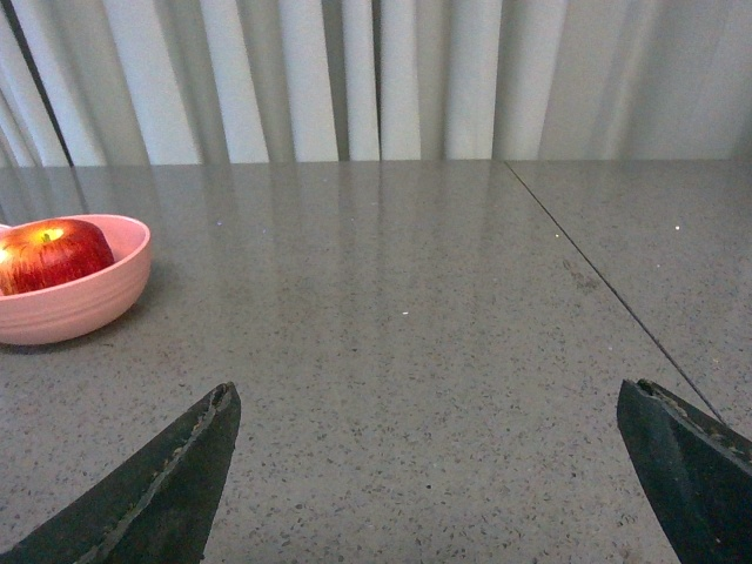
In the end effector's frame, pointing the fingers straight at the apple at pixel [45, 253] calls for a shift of 22.6 cm to the left and 6.3 cm down.
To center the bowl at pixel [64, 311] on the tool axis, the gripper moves 19.8 cm to the left and 8.4 cm down.
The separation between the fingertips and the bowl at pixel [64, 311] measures 26.7 cm.
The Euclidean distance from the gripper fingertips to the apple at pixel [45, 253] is 30.6 cm.
